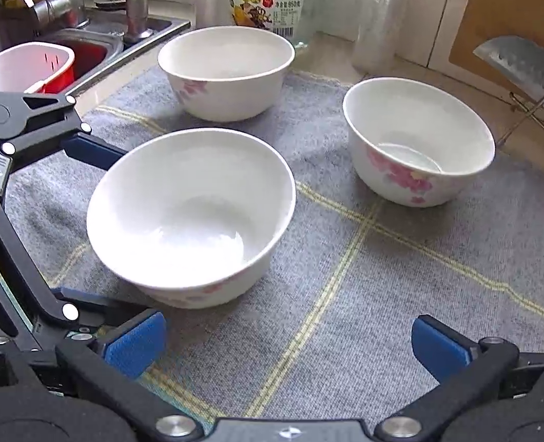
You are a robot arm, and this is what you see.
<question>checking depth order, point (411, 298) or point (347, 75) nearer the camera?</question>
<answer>point (411, 298)</answer>
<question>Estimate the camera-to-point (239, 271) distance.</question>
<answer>0.161 m</answer>
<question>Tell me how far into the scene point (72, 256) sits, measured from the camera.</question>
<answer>0.226 m</answer>
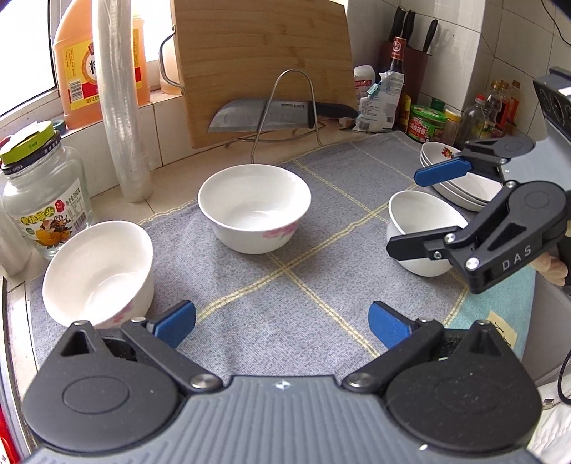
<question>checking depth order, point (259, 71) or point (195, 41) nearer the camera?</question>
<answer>point (195, 41)</answer>
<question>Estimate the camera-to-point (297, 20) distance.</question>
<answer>0.334 m</answer>
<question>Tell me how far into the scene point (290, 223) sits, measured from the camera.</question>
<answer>0.232 m</answer>
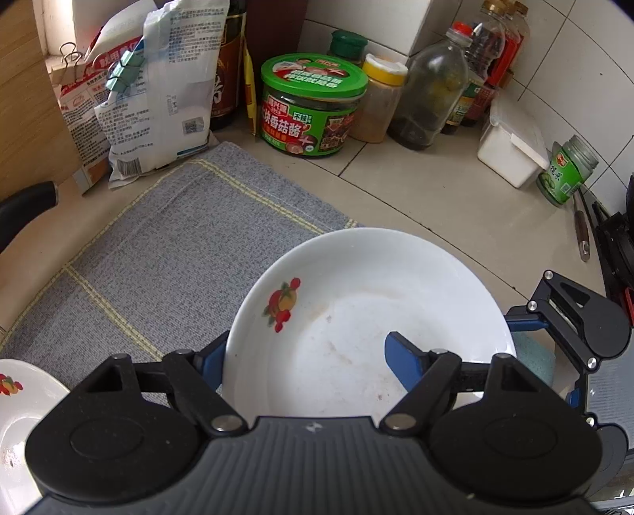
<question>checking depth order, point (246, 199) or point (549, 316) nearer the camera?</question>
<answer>point (549, 316)</answer>
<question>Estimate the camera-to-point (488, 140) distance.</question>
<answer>0.342 m</answer>
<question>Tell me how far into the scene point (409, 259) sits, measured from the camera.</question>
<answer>0.179 m</answer>
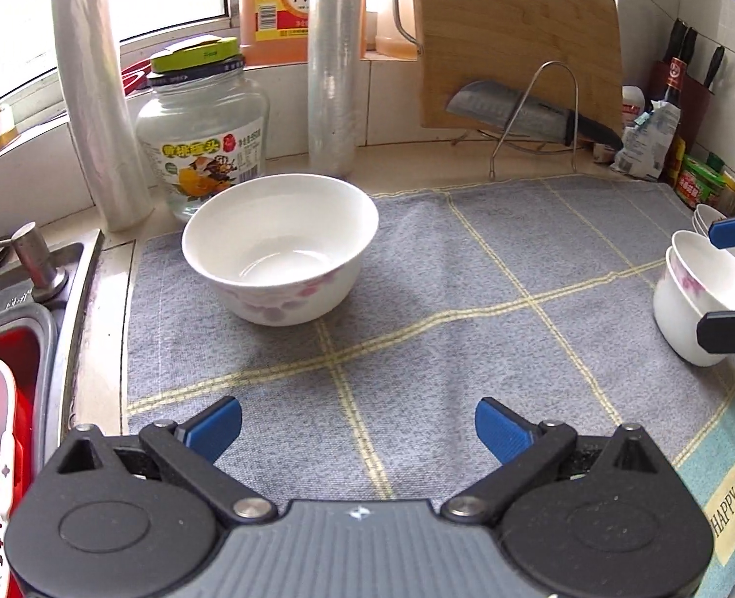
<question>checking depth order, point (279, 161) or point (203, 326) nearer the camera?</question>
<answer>point (203, 326)</answer>
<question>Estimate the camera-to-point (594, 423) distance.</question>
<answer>0.175 m</answer>
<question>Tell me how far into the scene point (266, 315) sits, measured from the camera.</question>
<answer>0.183 m</answer>
